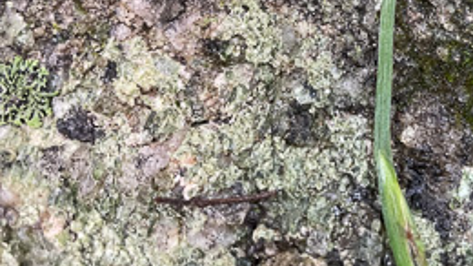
Camera distance of the thin brown twig (centimetres)? Answer: Approx. 17 centimetres
How far is the green grass blade @ (384, 92) from me, looking through this camera (centimetres)? Answer: Approx. 17 centimetres
